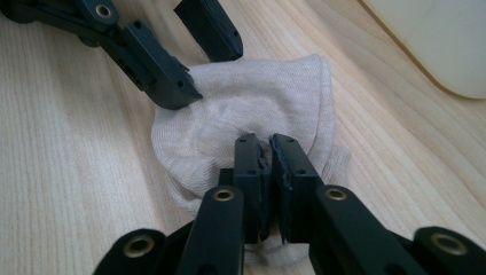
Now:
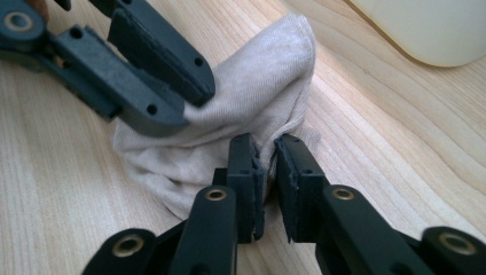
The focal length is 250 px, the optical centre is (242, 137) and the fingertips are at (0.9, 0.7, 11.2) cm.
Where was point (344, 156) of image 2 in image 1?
[374, 174]
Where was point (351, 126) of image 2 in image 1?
[381, 146]
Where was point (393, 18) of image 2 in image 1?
[427, 47]
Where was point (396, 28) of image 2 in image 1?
[428, 56]
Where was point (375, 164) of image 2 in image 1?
[403, 185]
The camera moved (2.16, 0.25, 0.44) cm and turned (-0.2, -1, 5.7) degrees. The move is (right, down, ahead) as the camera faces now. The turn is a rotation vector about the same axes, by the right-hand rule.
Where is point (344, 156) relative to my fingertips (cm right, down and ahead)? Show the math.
In image 1: (374, 174)
Lens distortion: small
With the camera's turn undone = (374, 174) rotated by (0.2, 1, -5.7) degrees = (383, 160)
Parallax in x = 383 - 344 = 39 px
Pixels from centre = 383 - 242 = 141 px
Depth = (focal length × move right - pixels from centre × move ahead) / parallax = (250 × 2.16 - 141 × 0.44) / 39 = (540 - 62.04) / 39 = 477.96 / 39 = 12.3 cm
Right of the camera = (x - centre x) × depth / focal length = (344 - 242) × 12.3 / 250 = 5.0 cm
Down from the camera = (y - centre y) × depth / focal length = (156 - 137) × 12.3 / 250 = 0.9 cm
From the fingertips = (right, down, depth) - fingertips = (5.0, 0.9, 12.3) - (0.9, 0.7, 11.2) = (4.1, 0.2, 1.1) cm
Is that point where the fingertips would close? maybe
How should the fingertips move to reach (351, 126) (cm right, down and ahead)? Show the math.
In image 1: (381, 146)
Lens distortion: small
With the camera's turn undone = (381, 146) rotated by (0.2, 1, -5.7) degrees = (387, 131)
Parallax in x = 387 - 351 = 36 px
Pixels from centre = 387 - 242 = 145 px
Depth = (focal length × move right - pixels from centre × move ahead) / parallax = (250 × 2.16 - 145 × 0.44) / 36 = (540 - 63.8) / 36 = 476.2 / 36 = 13.2 cm
Right of the camera = (x - centre x) × depth / focal length = (351 - 242) × 13.2 / 250 = 5.8 cm
Down from the camera = (y - centre y) × depth / focal length = (126 - 137) × 13.2 / 250 = -0.6 cm
From the fingertips = (right, down, depth) - fingertips = (5.8, -0.6, 13.2) - (0.9, 0.7, 11.2) = (4.9, -1.3, 2.0) cm
Is that point where the fingertips would close? no
